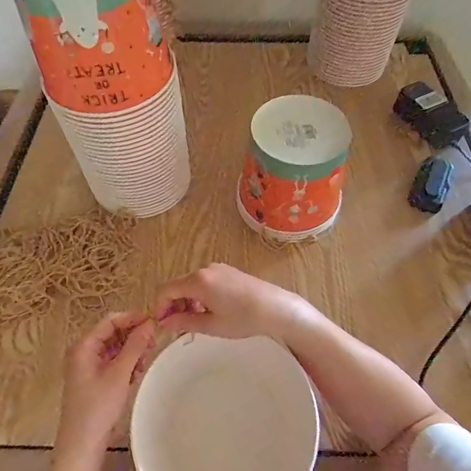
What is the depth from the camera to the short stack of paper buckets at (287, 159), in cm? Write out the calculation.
Opposite edges: (294, 94), (294, 242)
Actual size across the line of sight ≈ 21.4 cm
Size in the image = 242 − 94 = 148 px
Focal length ≈ 380 px
Depth = focal length × actual size / size in the image = 380 × 21.4 / 148 = 54.9 cm
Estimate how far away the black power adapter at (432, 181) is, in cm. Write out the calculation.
Opposite edges: (441, 156), (419, 211)
Actual size across the line of sight ≈ 9.8 cm
Size in the image = √((441 − 419)² + (211 − 156)²) = 59 px
Depth = focal length × actual size / size in the image = 380 × 9.8 / 59 = 63.1 cm
